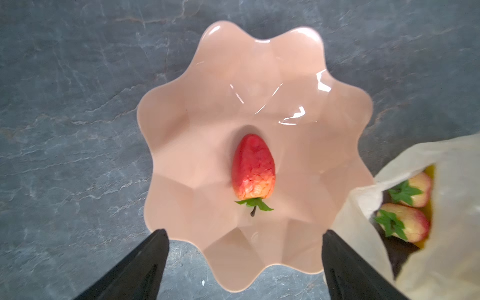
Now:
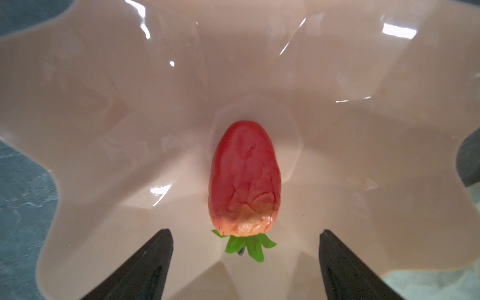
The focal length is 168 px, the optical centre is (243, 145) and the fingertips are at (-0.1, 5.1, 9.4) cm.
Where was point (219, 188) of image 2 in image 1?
[241, 168]
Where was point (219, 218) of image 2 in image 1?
[242, 186]
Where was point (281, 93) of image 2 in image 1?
[270, 120]
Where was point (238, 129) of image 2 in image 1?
[249, 137]
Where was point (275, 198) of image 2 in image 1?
[273, 174]
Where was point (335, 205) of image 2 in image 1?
[306, 184]
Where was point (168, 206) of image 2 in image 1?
[204, 188]
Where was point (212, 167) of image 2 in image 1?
[234, 160]
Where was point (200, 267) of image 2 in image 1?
[225, 229]
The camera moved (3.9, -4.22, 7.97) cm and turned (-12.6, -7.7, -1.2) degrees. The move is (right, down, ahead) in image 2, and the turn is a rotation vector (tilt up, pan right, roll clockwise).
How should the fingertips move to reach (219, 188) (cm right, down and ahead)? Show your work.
In image 1: (241, 168)
Lens distortion: small
With the camera's turn undone = (241, 168) rotated by (12.6, 7.7, 1.2) degrees = (264, 131)
Disparity in y = 131 - 188 = -57 px
Pixels from centre = 131 - 145 = -14 px
Depth = (focal length * move down - pixels from centre * move ahead) / disparity = (168 * (-4.22) - (-14) * 7.97) / (-57) = (-708.96 - (-111.58)) / (-57) = -597.38 / (-57) = 10.5 cm
Right of the camera ≈ -1.5 cm
Down from the camera ≈ 2.5 cm
From the fingertips = (right, down, depth) - fingertips = (-1.5, 2.5, 10.5) - (-0.1, 5.1, 9.4) = (-1.4, -2.6, 1.1) cm
Between the fingers? no
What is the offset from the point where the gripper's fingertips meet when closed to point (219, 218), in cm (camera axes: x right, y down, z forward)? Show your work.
In image 1: (242, 186)
Lens distortion: small
With the camera's turn undone = (242, 186) rotated by (12.6, 7.7, 1.2) degrees = (264, 149)
Disparity in y = 149 - 218 = -69 px
Pixels from centre = 149 - 145 = 4 px
Depth = (focal length * move down - pixels from centre * move ahead) / disparity = (168 * (-4.22) - 4 * 7.97) / (-69) = (-708.96 - 31.88) / (-69) = -740.84 / (-69) = 10.7 cm
Right of the camera ≈ -1.5 cm
Down from the camera ≈ 4.4 cm
From the fingertips = (right, down, depth) - fingertips = (-1.5, 4.4, 10.7) - (-0.1, 5.1, 9.4) = (-1.4, -0.7, 1.3) cm
Between the fingers? maybe
